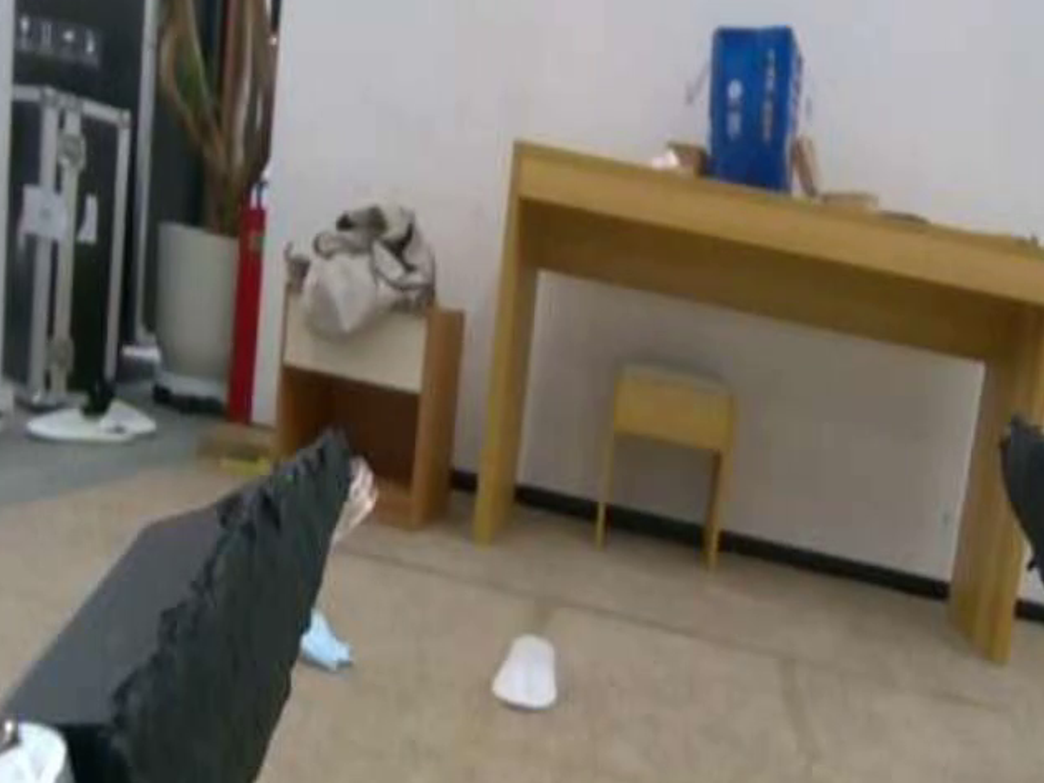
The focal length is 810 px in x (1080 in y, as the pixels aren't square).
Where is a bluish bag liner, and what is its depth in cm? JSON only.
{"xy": [755, 95], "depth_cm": 200.1}
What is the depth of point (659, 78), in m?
2.384
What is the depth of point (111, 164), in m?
2.538
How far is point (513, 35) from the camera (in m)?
2.423
